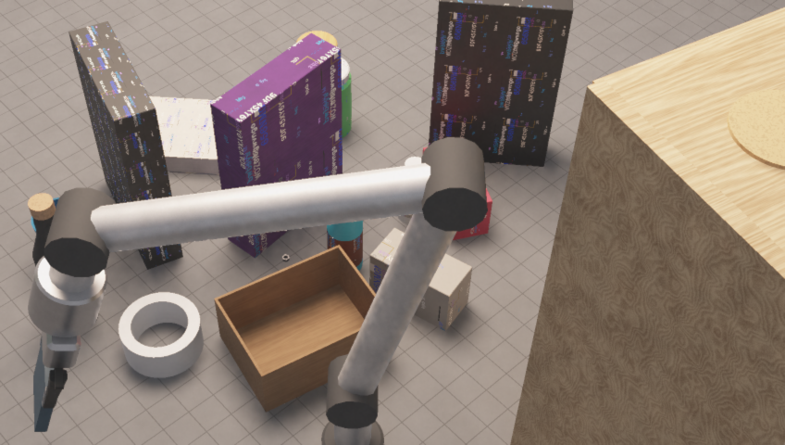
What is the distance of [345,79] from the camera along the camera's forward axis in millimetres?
1642

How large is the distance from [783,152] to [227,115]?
0.744 metres

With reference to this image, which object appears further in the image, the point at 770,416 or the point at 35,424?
the point at 35,424

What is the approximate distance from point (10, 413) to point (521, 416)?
2.146 ft

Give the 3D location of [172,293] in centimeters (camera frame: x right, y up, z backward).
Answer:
(-29.9, -9.6, -144.6)

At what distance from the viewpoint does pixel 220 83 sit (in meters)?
1.809

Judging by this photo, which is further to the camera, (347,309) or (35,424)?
(347,309)

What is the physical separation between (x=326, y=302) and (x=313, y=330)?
0.168ft

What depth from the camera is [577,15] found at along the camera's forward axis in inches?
77.31

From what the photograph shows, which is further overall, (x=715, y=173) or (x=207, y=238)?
(x=207, y=238)

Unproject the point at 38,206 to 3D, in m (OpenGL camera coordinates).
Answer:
(-0.433, 0.020, -1.300)

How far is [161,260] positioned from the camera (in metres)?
1.534

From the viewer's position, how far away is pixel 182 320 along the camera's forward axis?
1456 millimetres

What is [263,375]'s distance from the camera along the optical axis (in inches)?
51.98

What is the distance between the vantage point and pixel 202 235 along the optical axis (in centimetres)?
100.1

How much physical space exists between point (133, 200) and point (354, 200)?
54.9 cm

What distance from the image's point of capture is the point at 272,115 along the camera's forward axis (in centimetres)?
140.3
